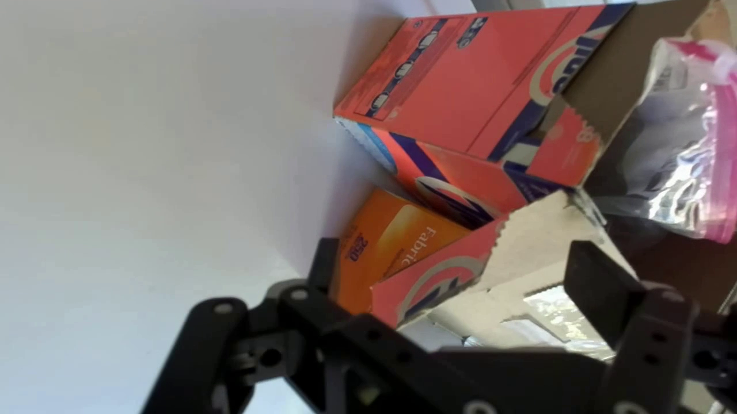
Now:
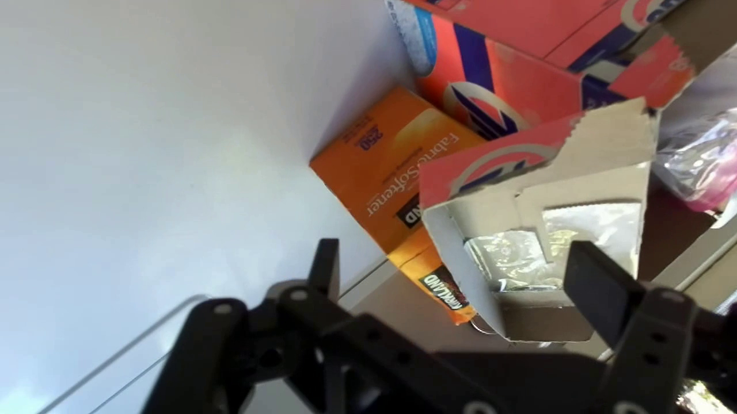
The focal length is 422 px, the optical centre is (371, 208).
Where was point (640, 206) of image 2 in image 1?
hidden
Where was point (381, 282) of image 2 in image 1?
hidden
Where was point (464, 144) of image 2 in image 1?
[441, 236]
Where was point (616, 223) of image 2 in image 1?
hidden
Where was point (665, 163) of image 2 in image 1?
[649, 211]
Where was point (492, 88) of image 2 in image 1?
[446, 180]
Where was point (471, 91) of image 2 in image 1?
[434, 183]
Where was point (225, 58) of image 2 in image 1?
[199, 217]
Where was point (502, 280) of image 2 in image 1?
hidden
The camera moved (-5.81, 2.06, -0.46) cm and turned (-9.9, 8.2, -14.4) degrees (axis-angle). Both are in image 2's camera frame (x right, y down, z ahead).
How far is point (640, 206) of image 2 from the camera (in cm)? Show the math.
Same point in image 1: hidden, so can't triangulate
Depth by eye ≈ 22.1 cm
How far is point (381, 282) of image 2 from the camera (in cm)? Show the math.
Same point in image 1: hidden, so can't triangulate
Depth by eye ≈ 49.3 cm
